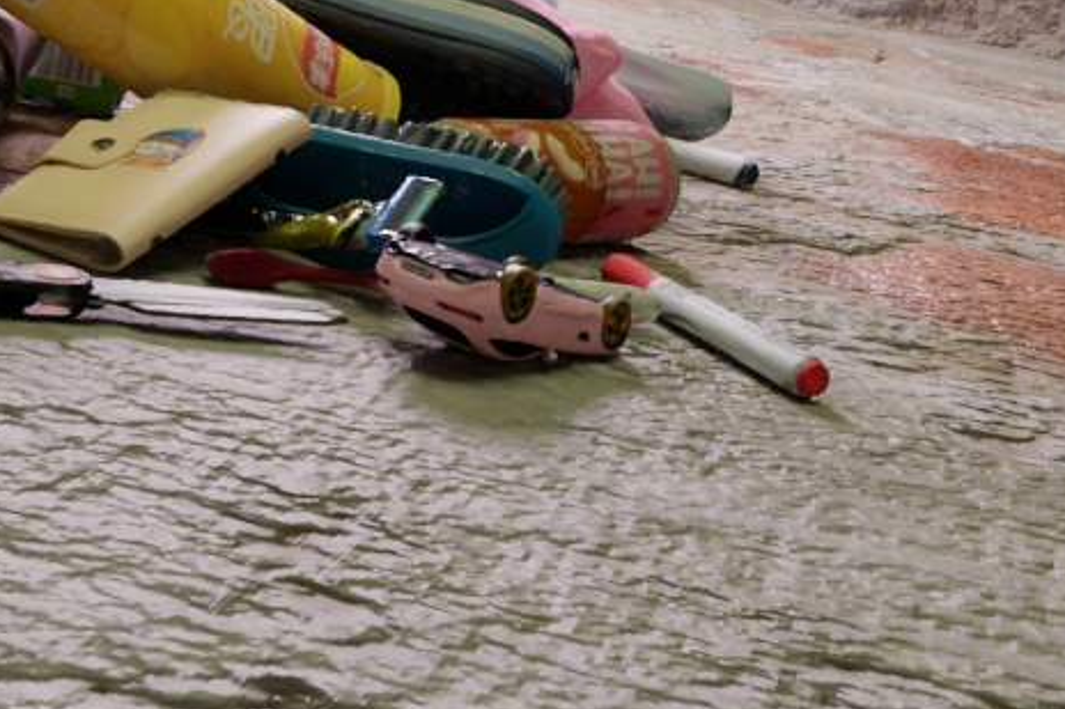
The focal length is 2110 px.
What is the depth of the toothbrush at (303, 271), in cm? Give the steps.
Opposite edges: (207, 265), (657, 300)
True size across the line of sight ≈ 17.3 cm
Apparent size = √((657 − 207)² + (300 − 265)²) = 451 px
Depth = focal length × true size / apparent size = 2110 × 17.3 / 451 = 80.9 cm
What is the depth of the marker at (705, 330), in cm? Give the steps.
Opposite edges: (601, 265), (826, 389)
True size across the line of sight ≈ 10.0 cm
Apparent size = √((826 − 601)² + (389 − 265)²) = 257 px
Depth = focal length × true size / apparent size = 2110 × 10.0 / 257 = 82.1 cm
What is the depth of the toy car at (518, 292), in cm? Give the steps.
Opposite edges: (375, 270), (626, 342)
True size across the line of sight ≈ 9.3 cm
Apparent size = √((626 − 375)² + (342 − 270)²) = 261 px
Depth = focal length × true size / apparent size = 2110 × 9.3 / 261 = 75.2 cm
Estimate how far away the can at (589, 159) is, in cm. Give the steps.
Opposite edges: (438, 123), (647, 123)
True size across the line of sight ≈ 9.4 cm
Apparent size = 647 − 438 = 209 px
Depth = focal length × true size / apparent size = 2110 × 9.4 / 209 = 94.9 cm
